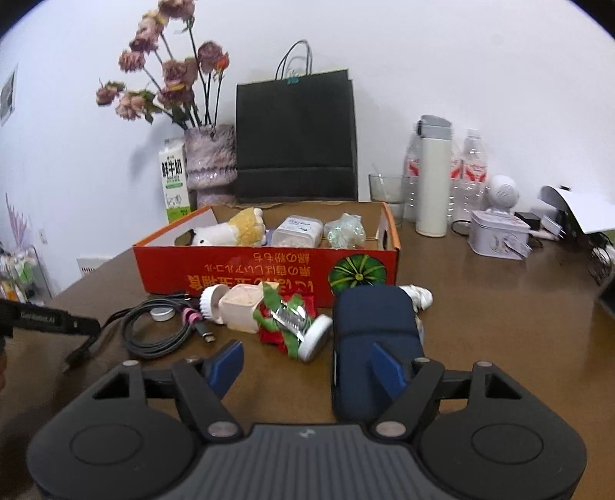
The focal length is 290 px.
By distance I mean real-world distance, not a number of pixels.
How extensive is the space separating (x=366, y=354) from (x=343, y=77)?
49.1 centimetres

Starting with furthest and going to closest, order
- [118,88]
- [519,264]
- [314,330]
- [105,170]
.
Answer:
[105,170], [118,88], [519,264], [314,330]

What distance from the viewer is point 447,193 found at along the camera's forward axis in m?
0.471

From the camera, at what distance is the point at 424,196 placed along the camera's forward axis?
0.485 metres

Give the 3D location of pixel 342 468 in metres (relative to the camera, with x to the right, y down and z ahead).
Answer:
(0.006, 0.036, 0.045)

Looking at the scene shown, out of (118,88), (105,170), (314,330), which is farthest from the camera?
(105,170)

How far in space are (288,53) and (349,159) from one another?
1.031ft

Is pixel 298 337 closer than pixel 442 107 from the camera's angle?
Yes

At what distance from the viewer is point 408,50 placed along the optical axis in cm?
46.1

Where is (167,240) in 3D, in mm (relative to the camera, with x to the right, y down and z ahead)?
(-210, -54, 385)

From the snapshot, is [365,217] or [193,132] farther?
[193,132]

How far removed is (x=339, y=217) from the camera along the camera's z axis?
477 millimetres

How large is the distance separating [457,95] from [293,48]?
394 millimetres

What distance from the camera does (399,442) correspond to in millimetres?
52

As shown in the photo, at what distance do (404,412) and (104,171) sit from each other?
112.1cm

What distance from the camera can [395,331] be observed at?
20.8 centimetres

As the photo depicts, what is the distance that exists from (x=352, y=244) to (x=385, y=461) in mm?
389

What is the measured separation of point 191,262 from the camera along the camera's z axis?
0.309m

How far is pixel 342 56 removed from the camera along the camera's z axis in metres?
0.502

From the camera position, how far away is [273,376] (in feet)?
0.721

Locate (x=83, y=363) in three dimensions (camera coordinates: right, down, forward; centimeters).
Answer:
(-23.7, 9.1, 22.1)

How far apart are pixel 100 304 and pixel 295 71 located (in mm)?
618

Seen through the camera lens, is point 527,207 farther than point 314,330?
Yes
